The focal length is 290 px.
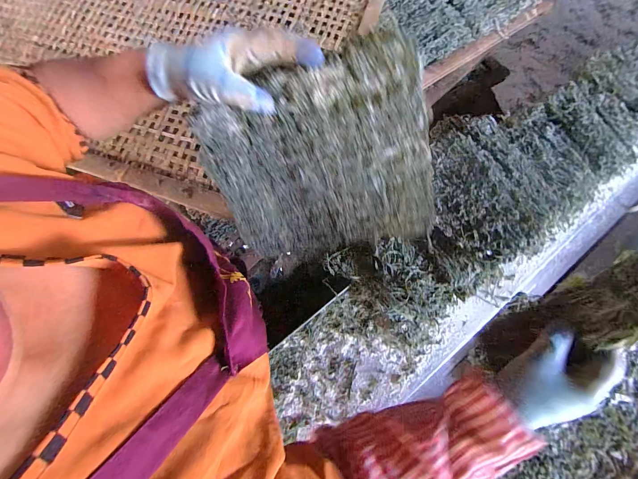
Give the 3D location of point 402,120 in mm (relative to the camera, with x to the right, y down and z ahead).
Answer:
(83, -118, 291)

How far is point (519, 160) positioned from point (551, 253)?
254 millimetres

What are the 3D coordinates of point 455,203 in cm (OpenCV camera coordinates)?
(21.2, -5.5, 45.4)

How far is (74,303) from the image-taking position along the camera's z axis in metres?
0.203

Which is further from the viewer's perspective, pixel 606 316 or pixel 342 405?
pixel 342 405

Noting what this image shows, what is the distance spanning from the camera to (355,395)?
1.704 feet

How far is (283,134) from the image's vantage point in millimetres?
323

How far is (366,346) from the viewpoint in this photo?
21.30 inches

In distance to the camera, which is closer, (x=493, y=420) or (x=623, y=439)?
(x=493, y=420)

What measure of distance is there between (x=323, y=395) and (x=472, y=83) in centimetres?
88.1

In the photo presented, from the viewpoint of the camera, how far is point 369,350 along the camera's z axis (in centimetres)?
53.9

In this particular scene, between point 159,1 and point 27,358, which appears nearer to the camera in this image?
point 27,358

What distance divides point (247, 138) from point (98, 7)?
67.9 cm

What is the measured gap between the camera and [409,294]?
0.494 meters

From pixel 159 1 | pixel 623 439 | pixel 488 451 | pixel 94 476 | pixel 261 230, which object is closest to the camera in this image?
pixel 94 476

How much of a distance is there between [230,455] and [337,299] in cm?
35.0

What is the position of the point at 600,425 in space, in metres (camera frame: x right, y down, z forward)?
(0.498, 0.329, 0.519)

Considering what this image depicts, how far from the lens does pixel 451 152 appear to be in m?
0.446

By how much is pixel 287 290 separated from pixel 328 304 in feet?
0.276

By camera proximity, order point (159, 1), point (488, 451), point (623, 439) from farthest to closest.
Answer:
point (159, 1) → point (623, 439) → point (488, 451)

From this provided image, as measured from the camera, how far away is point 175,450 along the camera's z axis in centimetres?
19.0

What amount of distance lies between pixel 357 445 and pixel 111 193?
0.366 metres

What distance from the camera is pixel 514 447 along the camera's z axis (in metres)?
0.275
